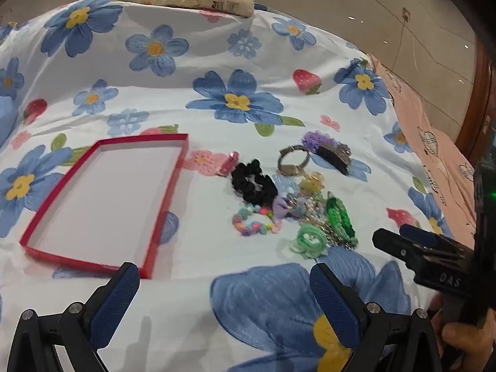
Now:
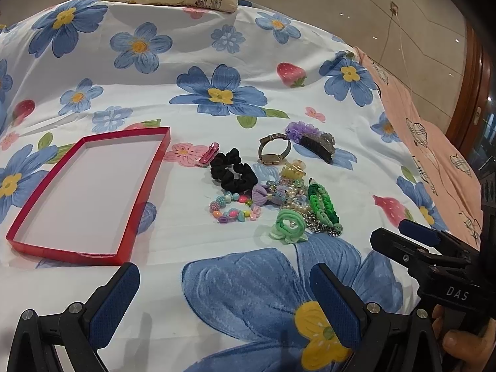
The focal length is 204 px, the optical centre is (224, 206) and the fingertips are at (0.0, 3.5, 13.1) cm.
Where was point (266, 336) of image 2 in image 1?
[288, 347]
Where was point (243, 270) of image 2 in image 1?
[268, 285]
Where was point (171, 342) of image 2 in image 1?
[200, 354]
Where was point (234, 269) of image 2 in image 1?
[260, 284]
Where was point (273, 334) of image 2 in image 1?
[294, 345]
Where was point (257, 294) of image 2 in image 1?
[280, 308]
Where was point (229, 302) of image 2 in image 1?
[254, 316]
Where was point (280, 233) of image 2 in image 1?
[301, 247]
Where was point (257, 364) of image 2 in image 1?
out of view
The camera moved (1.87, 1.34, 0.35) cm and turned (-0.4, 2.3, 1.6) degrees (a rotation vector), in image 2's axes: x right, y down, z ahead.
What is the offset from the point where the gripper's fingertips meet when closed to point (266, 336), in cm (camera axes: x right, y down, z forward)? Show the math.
Same point in image 1: (288, 347)
Lens distortion: too large to triangulate
Estimated depth ≈ 14.1 cm
Right of the camera ≈ 3.5 cm
Down from the camera ≈ 10.8 cm
From the fingertips = (right, down, depth) - fingertips = (3.5, 10.8, 14.1) - (0.0, 3.5, 13.1) = (3.5, 7.3, 1.0) cm
Is that point where the fingertips would close? no
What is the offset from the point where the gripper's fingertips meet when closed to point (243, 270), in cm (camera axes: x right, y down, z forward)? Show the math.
Same point in image 1: (268, 285)
Lens distortion: too large to triangulate
Estimated depth ≈ 16.8 cm
Right of the camera ≈ 1.6 cm
Down from the camera ≈ 5.5 cm
From the fingertips = (right, down, depth) - fingertips = (1.6, 5.5, 16.8) - (0.0, 3.5, 13.1) = (1.6, 2.0, 3.7) cm
Is that point where the fingertips would close? no
